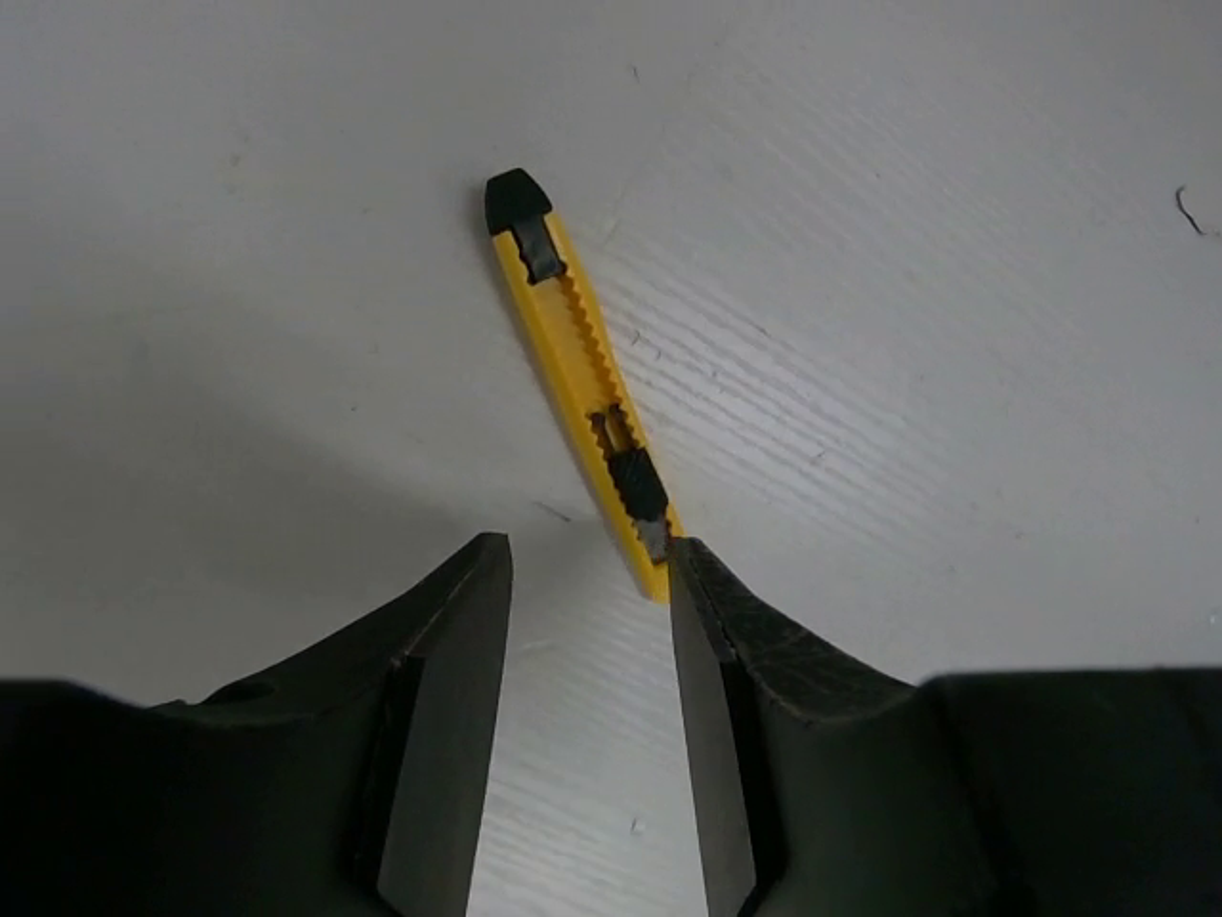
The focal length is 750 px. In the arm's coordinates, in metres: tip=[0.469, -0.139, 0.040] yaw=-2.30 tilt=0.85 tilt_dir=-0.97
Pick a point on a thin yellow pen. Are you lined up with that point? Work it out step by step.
Thin yellow pen: pixel (581, 363)
Going straight down, the gripper lands at: (565, 534)
Gap right in the image ≈ 0.002 m
Gap up in the image ≈ 0.038 m
Image right, in the arm's axes = (cos(yaw), sin(yaw)) = (cos(-2.30), sin(-2.30)) = (-0.666, -0.746)
Image up, in the arm's axes = (-sin(yaw), cos(yaw)) = (0.746, -0.666)
Move = gap right × image right + gap up × image up = 0.002 × (-0.666, -0.746) + 0.038 × (0.746, -0.666) = (0.027, -0.027) m
New position = tip + move = (0.469, -0.139) + (0.027, -0.027) = (0.496, -0.166) m
Distance to move = √(0.027² + (-0.027)²) = 0.038 m
Lined up (within 0.02 m)? 0.038 ≥ 0.02, so no
